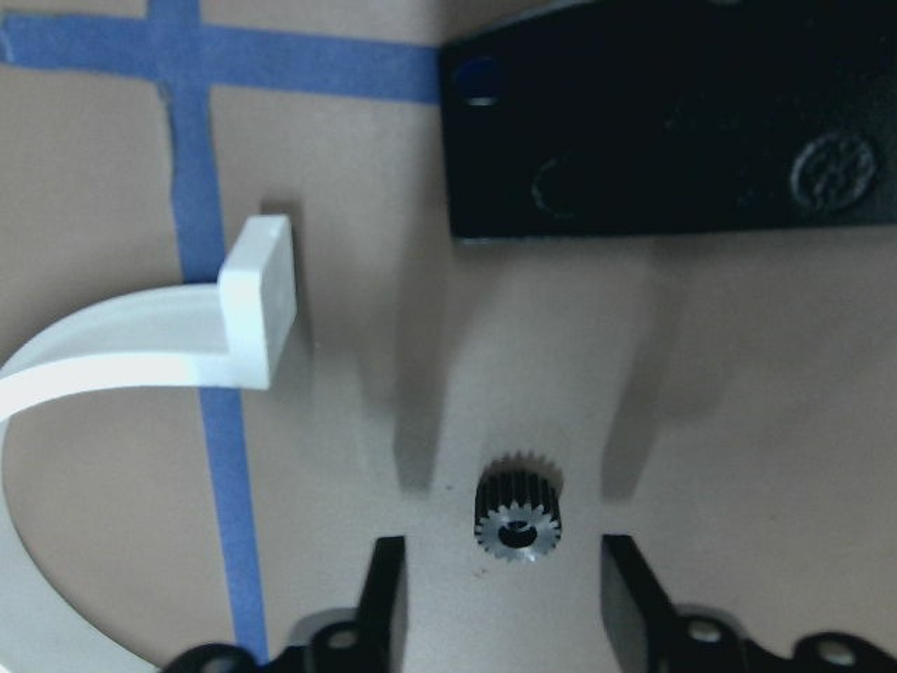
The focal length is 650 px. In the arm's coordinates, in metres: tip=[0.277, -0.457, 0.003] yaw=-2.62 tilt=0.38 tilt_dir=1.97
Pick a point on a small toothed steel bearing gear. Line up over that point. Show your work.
Small toothed steel bearing gear: at (519, 515)
Where the gripper would land: (502, 562)
Gap right in the picture: about 0.005 m
Gap up in the picture: about 0.016 m
Picture right, in the arm's axes = (cos(yaw), sin(yaw)) = (cos(-2.62), sin(-2.62)) = (-0.867, -0.498)
Picture up, in the arm's axes = (-sin(yaw), cos(yaw)) = (0.498, -0.867)
Move = gap right * picture right + gap up * picture up = 0.005 * (-0.867, -0.498) + 0.016 * (0.498, -0.867) = (0.004, -0.016) m
New position = tip + move = (0.277, -0.457) + (0.004, -0.016) = (0.281, -0.473) m
Length of the move = sqrt(0.004^2 + (-0.016)^2) = 0.016 m
Lined up before the move (within 0.02 m)? 0.016 < 0.02, so yes
